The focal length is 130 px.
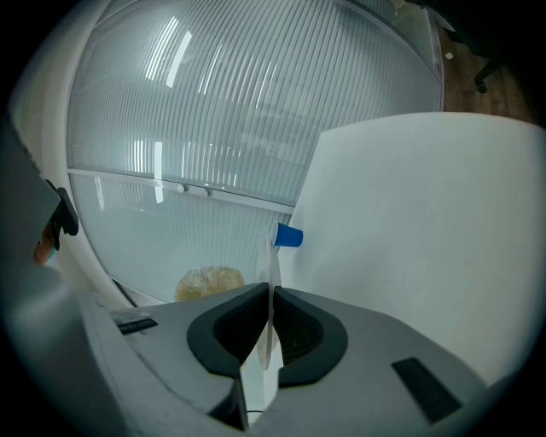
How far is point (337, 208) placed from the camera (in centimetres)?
22.0

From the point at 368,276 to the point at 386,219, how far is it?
0.237 feet

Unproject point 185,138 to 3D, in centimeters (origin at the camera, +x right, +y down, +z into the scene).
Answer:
(-31.3, -28.0, 35.8)

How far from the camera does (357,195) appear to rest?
6.91 inches

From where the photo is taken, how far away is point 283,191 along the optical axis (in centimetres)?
49.0

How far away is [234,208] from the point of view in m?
0.496

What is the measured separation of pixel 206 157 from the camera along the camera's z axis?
15.80 inches

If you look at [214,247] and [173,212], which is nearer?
[173,212]

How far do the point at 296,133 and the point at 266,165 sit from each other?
6.01 inches

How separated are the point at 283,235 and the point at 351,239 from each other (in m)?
0.168

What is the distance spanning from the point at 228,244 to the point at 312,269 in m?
0.431

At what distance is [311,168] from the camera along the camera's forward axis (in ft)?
1.181

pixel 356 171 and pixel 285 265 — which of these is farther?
pixel 285 265

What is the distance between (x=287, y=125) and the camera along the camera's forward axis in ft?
1.240

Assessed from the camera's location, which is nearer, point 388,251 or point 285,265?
point 388,251

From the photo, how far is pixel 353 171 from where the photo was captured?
0.191 meters

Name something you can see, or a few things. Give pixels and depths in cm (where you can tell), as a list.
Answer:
- scrubber (208, 283)
- blue cup (288, 236): 31.8 cm
- plate (265, 257)

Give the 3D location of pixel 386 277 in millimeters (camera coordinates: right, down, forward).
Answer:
(122, 65, 107)
